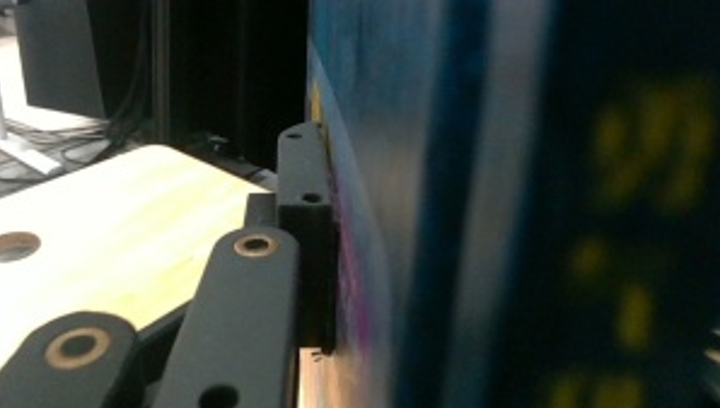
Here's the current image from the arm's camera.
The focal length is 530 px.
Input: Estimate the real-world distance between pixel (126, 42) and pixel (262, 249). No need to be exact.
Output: roughly 1.84 m
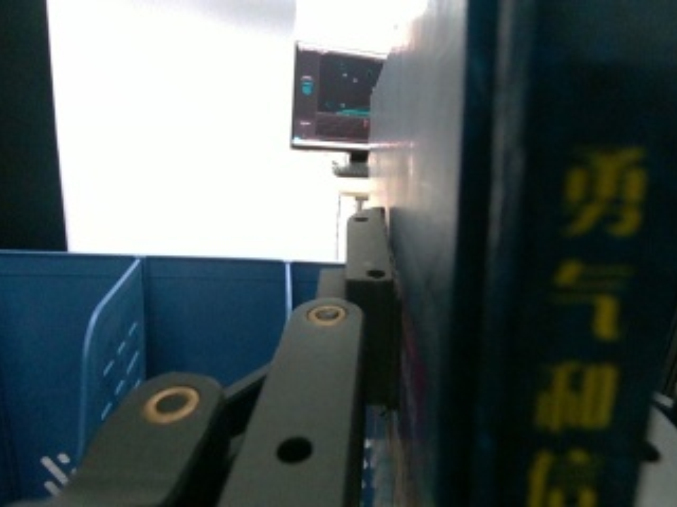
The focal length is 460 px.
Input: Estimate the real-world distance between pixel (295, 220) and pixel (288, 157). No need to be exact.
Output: roughly 0.23 m
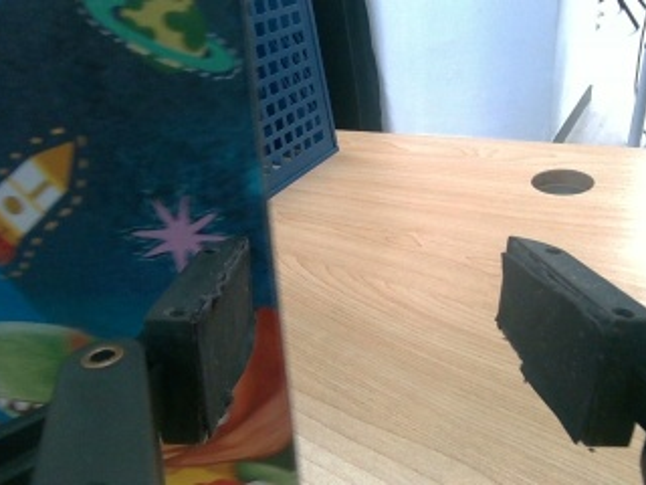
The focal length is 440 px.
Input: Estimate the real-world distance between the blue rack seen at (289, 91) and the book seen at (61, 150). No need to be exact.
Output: roughly 0.38 m
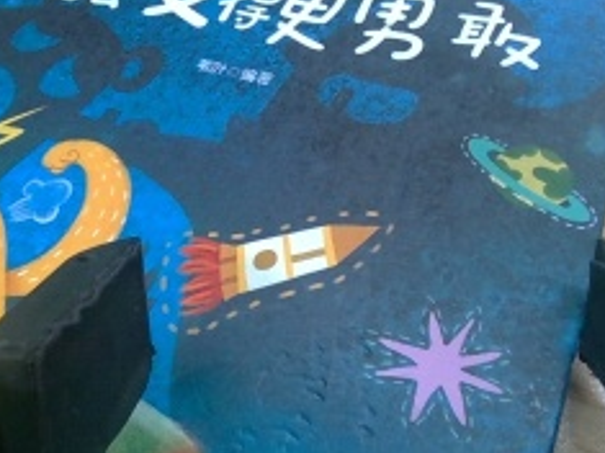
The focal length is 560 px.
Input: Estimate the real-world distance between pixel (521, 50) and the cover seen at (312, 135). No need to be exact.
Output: roughly 0.06 m
